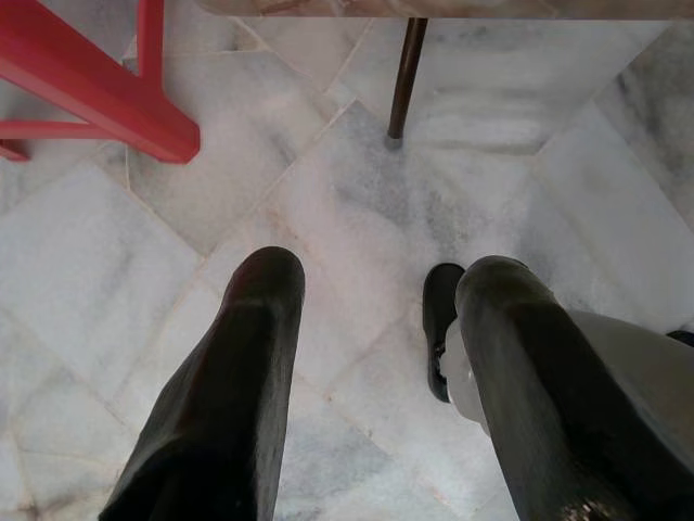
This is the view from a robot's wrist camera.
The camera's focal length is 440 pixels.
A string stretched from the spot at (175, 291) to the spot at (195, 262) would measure 5.6 cm.
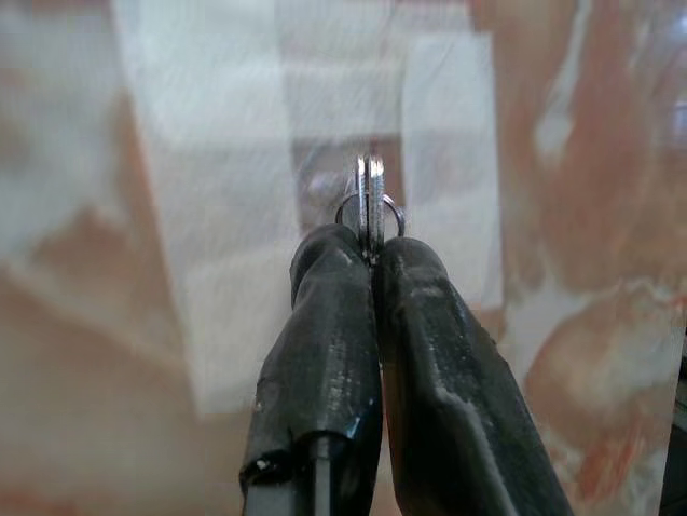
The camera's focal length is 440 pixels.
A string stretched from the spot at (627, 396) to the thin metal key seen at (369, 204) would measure 16.2 cm.
